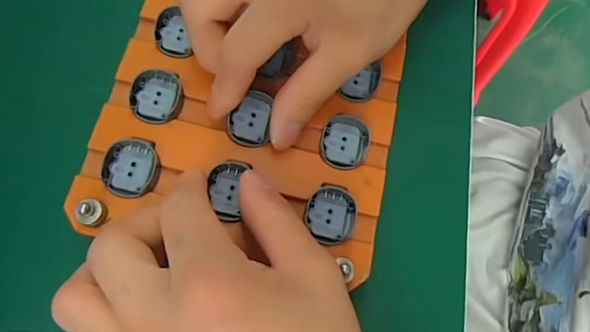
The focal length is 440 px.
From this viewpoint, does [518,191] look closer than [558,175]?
No

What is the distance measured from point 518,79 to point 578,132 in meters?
0.914

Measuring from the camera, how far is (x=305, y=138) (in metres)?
0.238

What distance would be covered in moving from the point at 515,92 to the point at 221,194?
1.073 meters

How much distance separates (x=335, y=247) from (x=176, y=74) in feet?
0.409

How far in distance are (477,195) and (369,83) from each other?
166 millimetres

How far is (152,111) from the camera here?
9.03 inches

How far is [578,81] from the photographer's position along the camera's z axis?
3.594ft

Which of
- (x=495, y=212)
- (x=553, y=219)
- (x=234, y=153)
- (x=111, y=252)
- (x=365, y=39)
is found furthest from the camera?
(x=495, y=212)

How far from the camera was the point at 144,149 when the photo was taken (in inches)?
8.75

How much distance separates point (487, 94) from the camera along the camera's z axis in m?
1.089

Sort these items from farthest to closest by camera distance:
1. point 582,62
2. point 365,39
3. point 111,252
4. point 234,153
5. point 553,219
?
point 582,62
point 553,219
point 234,153
point 365,39
point 111,252

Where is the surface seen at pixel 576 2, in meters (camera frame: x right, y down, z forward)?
(0.735, -0.428, 1.142)

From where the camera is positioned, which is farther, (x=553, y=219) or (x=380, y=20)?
(x=553, y=219)

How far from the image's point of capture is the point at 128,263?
0.160 m

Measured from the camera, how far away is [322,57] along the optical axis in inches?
8.01

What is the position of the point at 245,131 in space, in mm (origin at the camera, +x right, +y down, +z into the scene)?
(-26, -18, 230)

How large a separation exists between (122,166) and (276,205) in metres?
0.087

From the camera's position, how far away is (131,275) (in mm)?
157

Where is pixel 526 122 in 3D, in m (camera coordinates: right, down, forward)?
(0.563, -0.106, 1.064)

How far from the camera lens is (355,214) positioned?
0.737ft

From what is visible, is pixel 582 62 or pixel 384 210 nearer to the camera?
pixel 384 210

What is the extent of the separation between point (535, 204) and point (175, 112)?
251 millimetres
